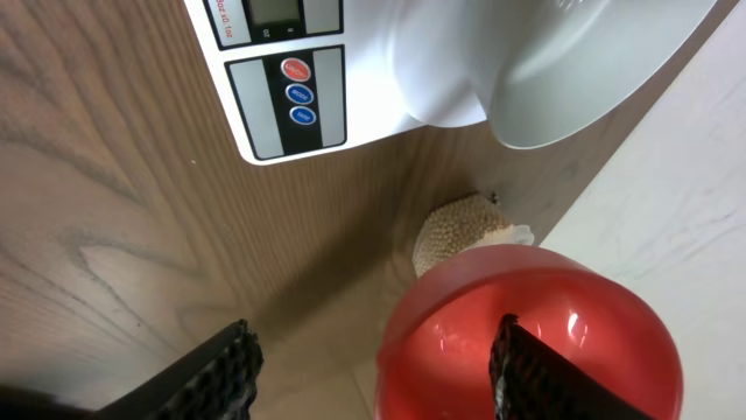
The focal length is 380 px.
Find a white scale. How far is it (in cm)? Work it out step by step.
Location: (340, 71)
Opposite edges: (215, 82), (644, 82)
Size in the image = 644 − 215 = 429 px
True size ≈ 22.0 cm
Depth = focal length × true size / size in the image = 380 × 22.0 / 429 = 19.5 cm
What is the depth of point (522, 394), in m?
0.081
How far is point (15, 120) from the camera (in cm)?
16.4
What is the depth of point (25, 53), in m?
0.147
